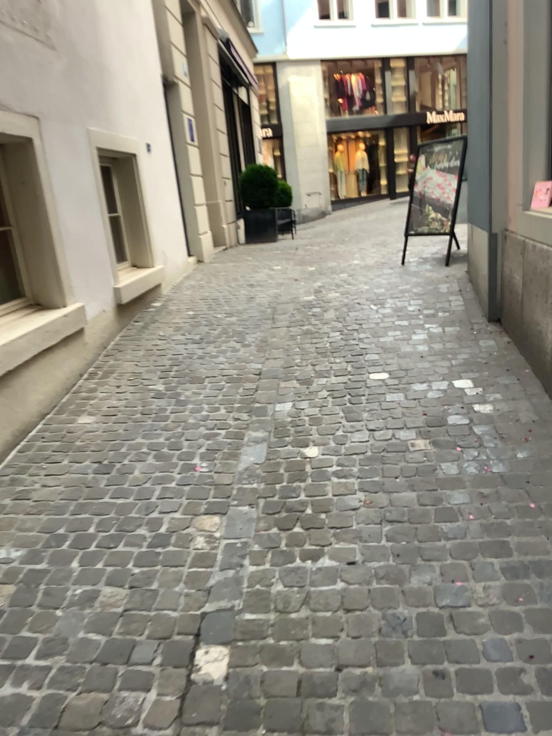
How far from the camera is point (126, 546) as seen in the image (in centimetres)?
228

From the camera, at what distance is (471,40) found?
13.6 ft

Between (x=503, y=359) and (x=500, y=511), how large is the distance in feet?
4.93

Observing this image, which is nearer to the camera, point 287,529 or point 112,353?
point 287,529

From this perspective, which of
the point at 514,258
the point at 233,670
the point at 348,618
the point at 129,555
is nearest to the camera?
the point at 233,670

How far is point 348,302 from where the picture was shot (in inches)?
196

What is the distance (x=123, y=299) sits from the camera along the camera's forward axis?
494cm

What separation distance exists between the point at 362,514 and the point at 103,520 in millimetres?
1030

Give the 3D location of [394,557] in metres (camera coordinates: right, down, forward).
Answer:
(0.40, 0.67, 2.06)

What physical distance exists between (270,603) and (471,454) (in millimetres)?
1144

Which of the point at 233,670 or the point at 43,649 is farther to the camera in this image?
the point at 43,649

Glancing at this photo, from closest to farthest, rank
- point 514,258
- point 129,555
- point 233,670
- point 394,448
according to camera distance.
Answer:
1. point 233,670
2. point 129,555
3. point 394,448
4. point 514,258

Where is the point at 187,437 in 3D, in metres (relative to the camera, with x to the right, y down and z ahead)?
(-0.44, 0.39, 3.05)

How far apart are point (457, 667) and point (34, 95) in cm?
376

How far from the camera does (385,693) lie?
1592 mm

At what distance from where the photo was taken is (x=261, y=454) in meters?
2.83

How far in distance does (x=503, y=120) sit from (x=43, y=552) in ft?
11.0

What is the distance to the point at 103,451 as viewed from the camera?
9.76 feet

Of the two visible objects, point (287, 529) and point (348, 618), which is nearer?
point (348, 618)

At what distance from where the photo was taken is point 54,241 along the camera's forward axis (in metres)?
3.86

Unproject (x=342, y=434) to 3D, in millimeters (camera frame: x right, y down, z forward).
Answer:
(325, 358, 2930)

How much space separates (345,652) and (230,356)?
8.44 feet

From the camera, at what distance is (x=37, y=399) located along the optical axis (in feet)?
11.0
